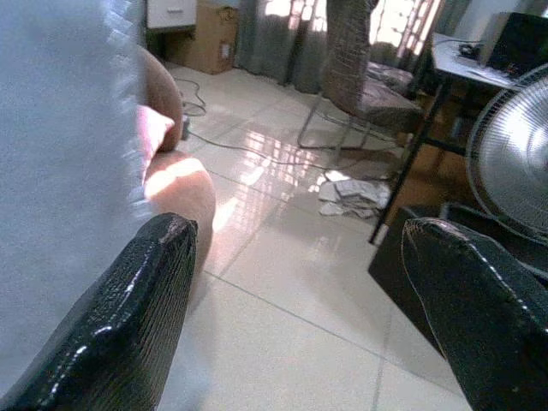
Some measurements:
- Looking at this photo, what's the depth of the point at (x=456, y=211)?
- Its depth is about 101.9 centimetres.
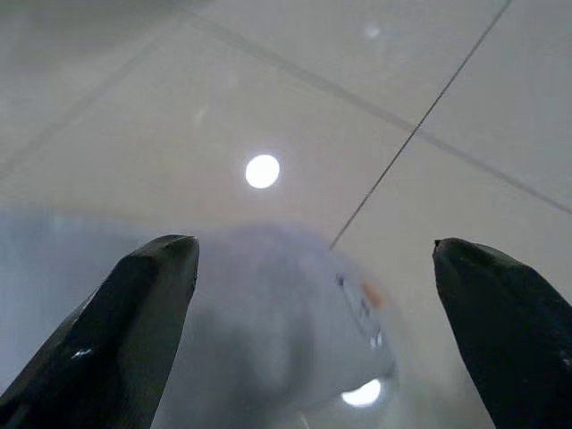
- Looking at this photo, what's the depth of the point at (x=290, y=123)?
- Its depth is about 62.2 centimetres.
